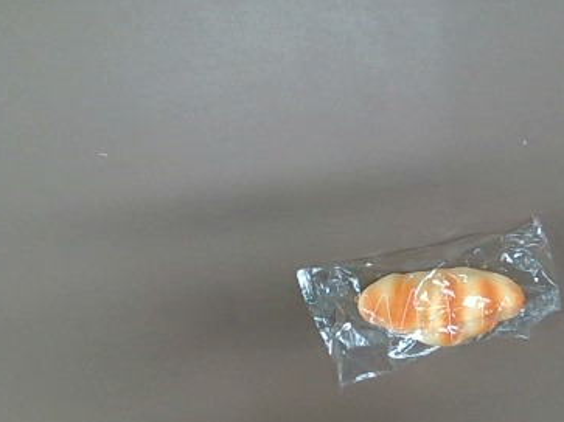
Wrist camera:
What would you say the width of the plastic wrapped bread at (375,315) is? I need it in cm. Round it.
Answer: Probably around 8cm.
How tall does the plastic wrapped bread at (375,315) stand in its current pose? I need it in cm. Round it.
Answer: It's 4cm tall.
